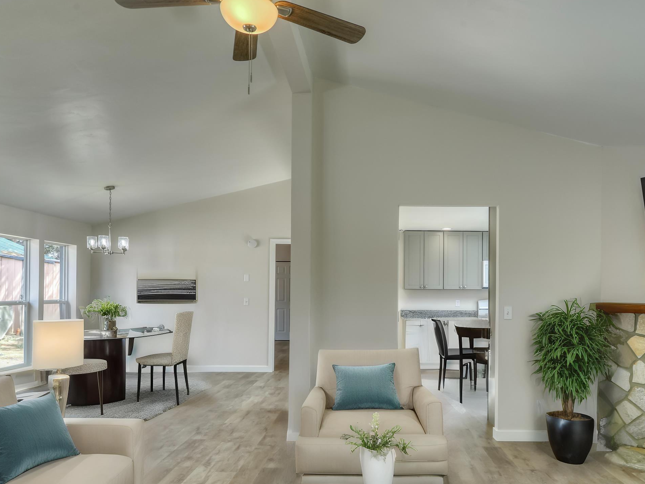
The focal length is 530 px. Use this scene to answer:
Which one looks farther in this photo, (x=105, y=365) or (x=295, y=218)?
(x=105, y=365)

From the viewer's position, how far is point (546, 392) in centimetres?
442

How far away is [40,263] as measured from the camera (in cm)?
710

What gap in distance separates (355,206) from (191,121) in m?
1.68

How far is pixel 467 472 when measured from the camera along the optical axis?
3.65 m

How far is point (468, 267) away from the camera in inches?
299

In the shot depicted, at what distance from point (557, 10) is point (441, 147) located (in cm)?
208

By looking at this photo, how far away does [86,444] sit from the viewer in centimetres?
281

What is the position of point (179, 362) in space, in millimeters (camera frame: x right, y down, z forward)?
(-1652, 1410, 6324)

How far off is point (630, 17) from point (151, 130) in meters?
3.90

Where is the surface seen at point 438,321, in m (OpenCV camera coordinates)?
(1.38, 0.95, 6.18)

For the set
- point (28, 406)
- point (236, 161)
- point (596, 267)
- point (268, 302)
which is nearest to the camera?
point (28, 406)

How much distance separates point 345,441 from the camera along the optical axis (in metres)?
3.03

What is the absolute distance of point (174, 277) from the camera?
805 cm

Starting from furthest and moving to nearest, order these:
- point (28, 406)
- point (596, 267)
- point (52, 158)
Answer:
point (52, 158), point (596, 267), point (28, 406)

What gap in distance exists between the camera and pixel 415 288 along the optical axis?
7.77 m

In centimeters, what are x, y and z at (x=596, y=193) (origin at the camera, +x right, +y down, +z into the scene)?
(239, -42, 447)

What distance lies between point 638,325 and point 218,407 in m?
4.16

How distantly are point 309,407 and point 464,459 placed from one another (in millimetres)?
1460

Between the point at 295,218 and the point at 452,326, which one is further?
the point at 452,326

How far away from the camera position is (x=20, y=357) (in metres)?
6.80

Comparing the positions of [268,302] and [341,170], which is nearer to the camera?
[341,170]

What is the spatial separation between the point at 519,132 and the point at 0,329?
6100mm
